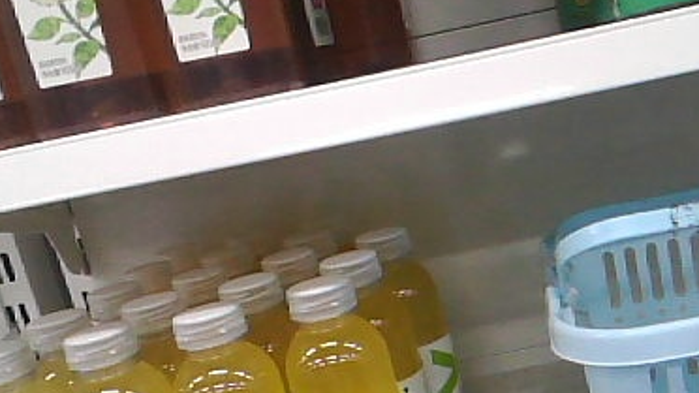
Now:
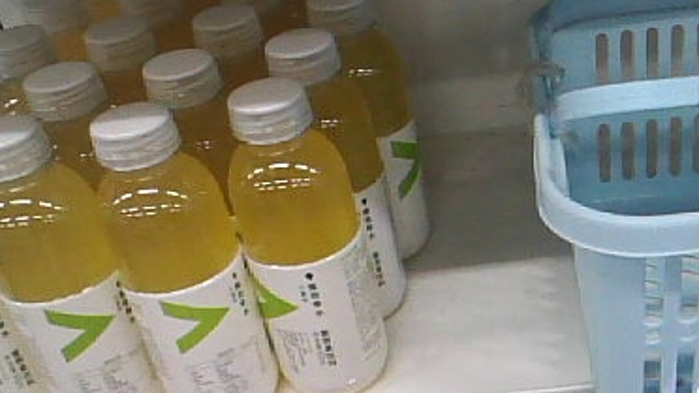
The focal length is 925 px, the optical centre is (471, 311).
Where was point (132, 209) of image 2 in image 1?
[204, 389]
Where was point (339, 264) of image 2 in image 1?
out of view
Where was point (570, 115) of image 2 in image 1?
[566, 257]
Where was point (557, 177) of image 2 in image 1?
[564, 316]
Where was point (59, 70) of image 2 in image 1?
[149, 298]
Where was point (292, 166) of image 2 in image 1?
[341, 344]
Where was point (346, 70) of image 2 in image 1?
[390, 289]
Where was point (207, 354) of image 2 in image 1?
out of view
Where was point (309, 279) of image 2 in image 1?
out of view
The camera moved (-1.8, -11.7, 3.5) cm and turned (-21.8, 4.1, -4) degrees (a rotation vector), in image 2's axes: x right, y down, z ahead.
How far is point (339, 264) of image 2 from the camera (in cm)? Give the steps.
In image 1: out of view, so can't triangulate
Depth ≈ 49.6 cm
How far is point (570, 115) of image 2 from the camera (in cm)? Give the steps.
In image 1: (566, 257)
Lens distortion: small
Without the rotation = (566, 257) rotated by (21.8, -4.1, 4) degrees = (522, -116)
Shift in y = -116 - 115 = -231 px
Pixels from centre = -116 - 311 = -427 px
Depth = (focal length × move down - pixels from centre × move ahead) / shift = (925 × (-11.7) - (-427) × 3.5) / (-231) = (-10822.5 - (-1494.5)) / (-231) = -9328 / (-231) = 40.4 cm
